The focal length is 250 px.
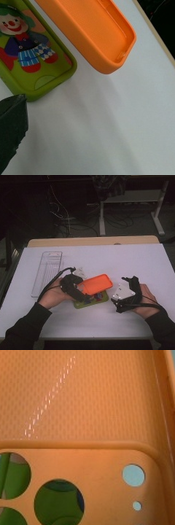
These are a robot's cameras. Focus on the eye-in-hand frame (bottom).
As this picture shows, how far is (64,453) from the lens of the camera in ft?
0.253

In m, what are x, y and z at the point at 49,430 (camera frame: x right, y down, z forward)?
(-0.012, -0.002, 0.079)

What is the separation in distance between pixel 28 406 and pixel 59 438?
0.015 m

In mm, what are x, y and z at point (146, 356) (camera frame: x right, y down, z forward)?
(21, -30, 94)

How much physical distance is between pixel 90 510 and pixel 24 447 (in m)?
0.027

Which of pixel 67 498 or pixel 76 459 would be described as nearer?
pixel 76 459

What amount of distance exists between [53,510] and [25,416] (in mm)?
80

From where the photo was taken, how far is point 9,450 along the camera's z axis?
0.246ft

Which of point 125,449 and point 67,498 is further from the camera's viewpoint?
point 67,498

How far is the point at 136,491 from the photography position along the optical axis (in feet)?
0.253

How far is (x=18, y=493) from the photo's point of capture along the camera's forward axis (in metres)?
0.141

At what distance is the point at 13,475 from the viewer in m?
0.143

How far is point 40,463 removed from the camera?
7.5 centimetres

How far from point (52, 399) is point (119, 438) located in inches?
1.01

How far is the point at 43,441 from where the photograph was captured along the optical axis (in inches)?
3.05

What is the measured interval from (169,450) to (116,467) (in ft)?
0.059

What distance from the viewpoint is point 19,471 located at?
145mm

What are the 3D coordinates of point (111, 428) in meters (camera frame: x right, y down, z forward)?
(0.007, -0.003, 0.083)

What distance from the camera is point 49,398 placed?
8.4cm

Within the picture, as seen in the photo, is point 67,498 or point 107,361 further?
point 67,498
